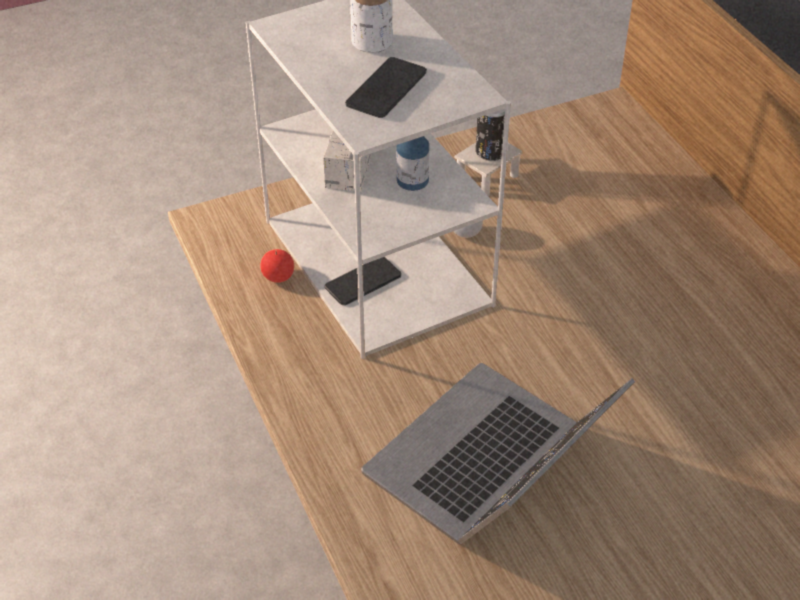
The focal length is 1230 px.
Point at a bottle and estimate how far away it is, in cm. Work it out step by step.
Pixel: (413, 164)
Endpoints: (397, 163), (428, 163)
Span in pixels = 428 - 397 = 31 px
Real span: about 5.5 cm
Depth = focal length * real span / span in pixels = 1230 * 5.5 / 31 = 218.2 cm
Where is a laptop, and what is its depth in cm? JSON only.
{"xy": [476, 451], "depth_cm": 210.3}
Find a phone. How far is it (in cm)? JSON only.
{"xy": [386, 87], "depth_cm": 204.6}
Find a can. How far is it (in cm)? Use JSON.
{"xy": [490, 136], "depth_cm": 252.9}
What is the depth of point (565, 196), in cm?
259.7
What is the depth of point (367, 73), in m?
2.089
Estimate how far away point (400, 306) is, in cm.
235.2
